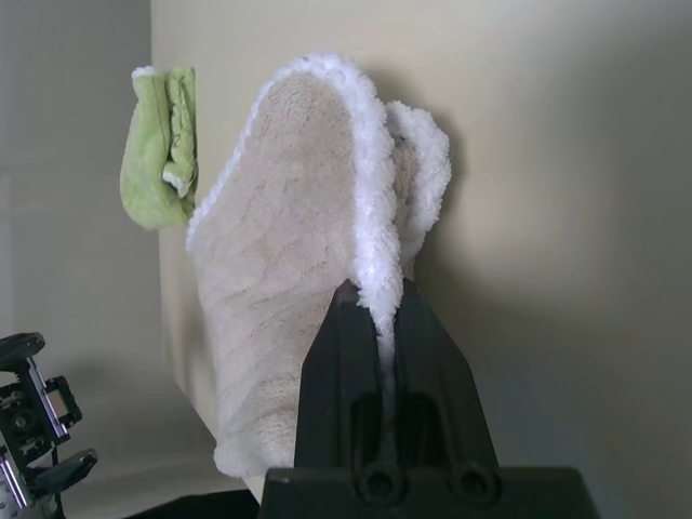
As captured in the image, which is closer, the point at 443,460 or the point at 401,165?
the point at 443,460

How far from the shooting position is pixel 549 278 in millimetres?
119

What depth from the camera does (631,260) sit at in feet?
0.331

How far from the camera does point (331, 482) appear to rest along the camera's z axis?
0.200ft

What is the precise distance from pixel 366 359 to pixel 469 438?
0.082 ft

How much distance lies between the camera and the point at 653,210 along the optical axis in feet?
0.313

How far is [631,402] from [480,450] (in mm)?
58

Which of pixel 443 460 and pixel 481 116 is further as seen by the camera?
pixel 481 116

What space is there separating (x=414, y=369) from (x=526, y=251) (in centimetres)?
6.1

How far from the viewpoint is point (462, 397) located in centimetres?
7.9

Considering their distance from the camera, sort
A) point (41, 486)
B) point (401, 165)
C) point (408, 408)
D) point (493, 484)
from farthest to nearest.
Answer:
point (41, 486), point (401, 165), point (408, 408), point (493, 484)

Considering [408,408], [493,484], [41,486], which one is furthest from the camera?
[41,486]

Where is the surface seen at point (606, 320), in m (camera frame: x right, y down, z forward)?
(0.067, 0.016, 0.107)

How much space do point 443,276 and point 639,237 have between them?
2.55 inches

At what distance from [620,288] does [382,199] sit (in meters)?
0.063

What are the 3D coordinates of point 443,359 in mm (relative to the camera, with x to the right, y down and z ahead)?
(21, 21, 87)

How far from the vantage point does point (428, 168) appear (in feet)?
0.388

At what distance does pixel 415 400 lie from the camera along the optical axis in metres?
0.081

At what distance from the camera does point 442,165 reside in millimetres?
118

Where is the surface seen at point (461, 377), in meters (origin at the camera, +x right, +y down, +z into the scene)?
(0.024, 0.023, 0.084)

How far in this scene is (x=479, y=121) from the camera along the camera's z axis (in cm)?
13.6
